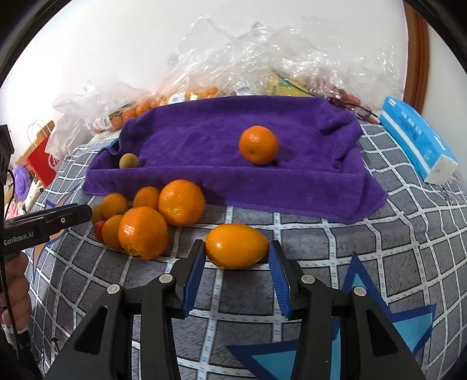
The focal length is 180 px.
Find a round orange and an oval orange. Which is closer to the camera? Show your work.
Round orange: at (258, 144), depth ≈ 17.1 cm
Oval orange: at (236, 248), depth ≈ 10.7 cm
Compare the depths: 10.7 < 17.1
Answer: oval orange
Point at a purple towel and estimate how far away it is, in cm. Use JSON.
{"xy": [204, 137], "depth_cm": 25.3}
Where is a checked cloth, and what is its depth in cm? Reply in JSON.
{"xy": [335, 248], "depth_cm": 11.7}
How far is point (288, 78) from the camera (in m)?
0.281
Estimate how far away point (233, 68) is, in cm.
31.5
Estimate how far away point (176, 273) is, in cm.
8.0
